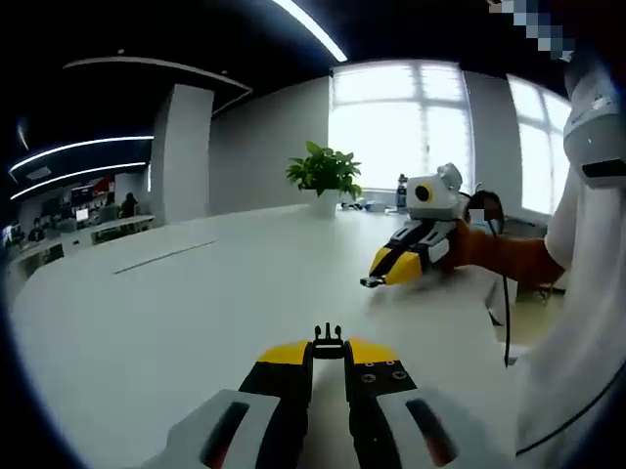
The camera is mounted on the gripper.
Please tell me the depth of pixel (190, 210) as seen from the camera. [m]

I'd estimate 2.605 metres.

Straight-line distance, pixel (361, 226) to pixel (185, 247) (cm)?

Around 55.0 centimetres, point to point.

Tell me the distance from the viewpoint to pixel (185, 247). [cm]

Somewhere near 42.6 centimetres.

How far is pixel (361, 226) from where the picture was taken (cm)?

I'd say 70.7 centimetres.

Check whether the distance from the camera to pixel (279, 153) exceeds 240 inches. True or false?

False.

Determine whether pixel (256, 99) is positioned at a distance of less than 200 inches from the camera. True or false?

True.

